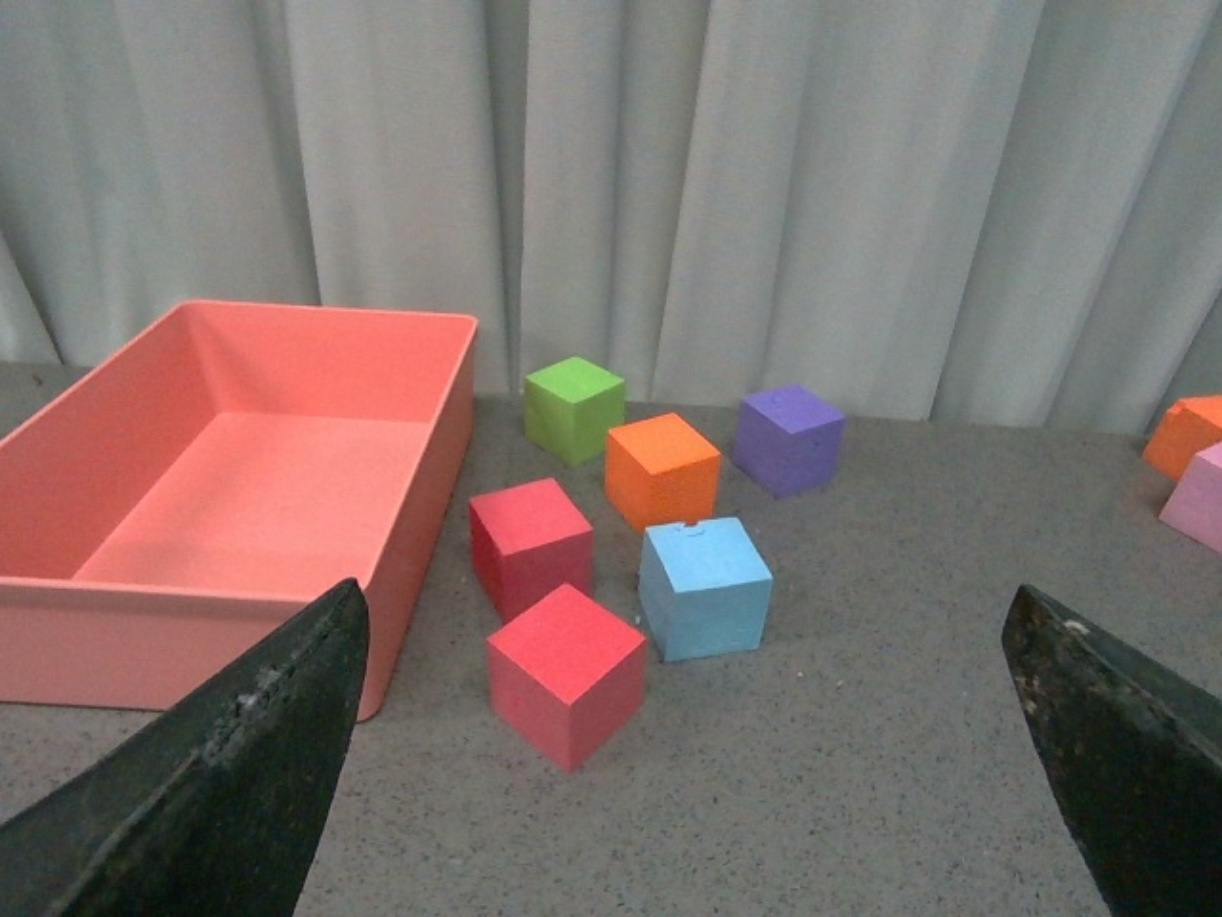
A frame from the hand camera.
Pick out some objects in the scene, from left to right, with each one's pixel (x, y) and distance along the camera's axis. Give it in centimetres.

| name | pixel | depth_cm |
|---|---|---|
| pink plastic bin | [230, 465] | 60.9 |
| red cube | [531, 539] | 45.5 |
| red cube | [566, 673] | 37.3 |
| green cube | [571, 405] | 60.2 |
| orange cube | [659, 470] | 52.3 |
| light blue cube | [705, 587] | 43.0 |
| purple cube | [787, 440] | 57.9 |
| gray curtain | [948, 211] | 61.2 |
| orange cube | [1190, 426] | 64.3 |
| pink cube | [1194, 507] | 58.9 |

